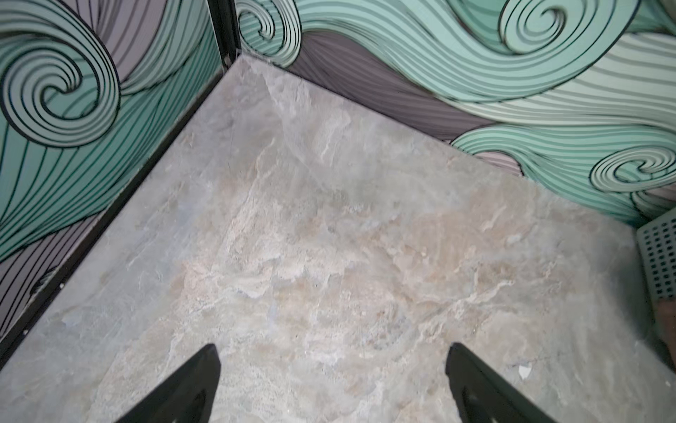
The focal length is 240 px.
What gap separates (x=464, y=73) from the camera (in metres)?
0.365

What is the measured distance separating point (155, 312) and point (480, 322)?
409 millimetres

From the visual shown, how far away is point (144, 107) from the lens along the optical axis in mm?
335

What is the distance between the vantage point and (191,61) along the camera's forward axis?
384 millimetres

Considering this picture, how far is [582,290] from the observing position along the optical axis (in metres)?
0.383

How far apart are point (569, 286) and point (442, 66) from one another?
38.6 cm

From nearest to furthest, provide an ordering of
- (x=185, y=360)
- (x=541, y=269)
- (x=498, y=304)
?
(x=185, y=360)
(x=498, y=304)
(x=541, y=269)

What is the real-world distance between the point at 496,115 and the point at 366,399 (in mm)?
447

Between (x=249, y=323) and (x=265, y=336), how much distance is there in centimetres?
2.4

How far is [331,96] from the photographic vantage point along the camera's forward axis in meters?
0.424

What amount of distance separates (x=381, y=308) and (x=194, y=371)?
0.871ft

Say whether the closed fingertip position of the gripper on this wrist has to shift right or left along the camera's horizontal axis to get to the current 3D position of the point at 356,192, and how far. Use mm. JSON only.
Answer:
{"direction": "right", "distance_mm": 37}

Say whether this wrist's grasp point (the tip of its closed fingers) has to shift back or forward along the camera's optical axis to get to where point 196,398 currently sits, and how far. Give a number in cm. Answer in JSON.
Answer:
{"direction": "back", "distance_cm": 1.7}

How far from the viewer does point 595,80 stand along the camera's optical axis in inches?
12.67

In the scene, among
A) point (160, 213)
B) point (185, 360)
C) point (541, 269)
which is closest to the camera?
point (185, 360)

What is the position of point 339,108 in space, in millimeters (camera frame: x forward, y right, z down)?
(419, 12, -180)

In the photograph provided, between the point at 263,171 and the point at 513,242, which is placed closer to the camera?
the point at 263,171

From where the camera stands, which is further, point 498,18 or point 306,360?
point 498,18

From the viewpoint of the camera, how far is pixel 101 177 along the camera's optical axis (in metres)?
0.310

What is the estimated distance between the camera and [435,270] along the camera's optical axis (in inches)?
13.56

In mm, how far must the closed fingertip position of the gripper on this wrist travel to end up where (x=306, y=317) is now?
207

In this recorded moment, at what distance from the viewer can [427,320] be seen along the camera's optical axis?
1.036ft

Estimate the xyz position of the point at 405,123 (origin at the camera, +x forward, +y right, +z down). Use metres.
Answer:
(0.462, 0.141, -0.172)

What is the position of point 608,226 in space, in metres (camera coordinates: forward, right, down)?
(0.446, 0.520, 0.015)

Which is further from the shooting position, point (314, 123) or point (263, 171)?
point (314, 123)

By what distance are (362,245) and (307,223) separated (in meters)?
0.082

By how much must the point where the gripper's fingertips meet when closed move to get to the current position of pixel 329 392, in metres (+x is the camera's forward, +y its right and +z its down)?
(0.172, -0.003, 0.132)
